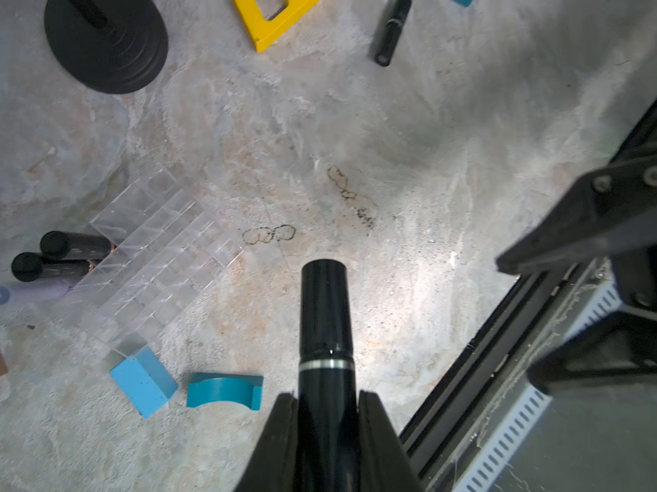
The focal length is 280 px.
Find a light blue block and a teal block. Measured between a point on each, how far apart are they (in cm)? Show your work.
Light blue block: at (142, 378), depth ≈ 27.5 cm
Teal block: at (210, 386), depth ≈ 29.7 cm
Difference across the image ≈ 6.2 cm
Depth difference = 29.7 − 27.5 = 2.2 cm
Distance = √(difference across the image² + depth difference²) = √(6.2² + 2.2²) = 6.6 cm
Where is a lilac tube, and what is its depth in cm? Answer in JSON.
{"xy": [19, 292], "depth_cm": 19.9}
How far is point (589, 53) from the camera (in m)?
0.384
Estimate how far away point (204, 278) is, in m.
0.310
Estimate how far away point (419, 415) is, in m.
0.352
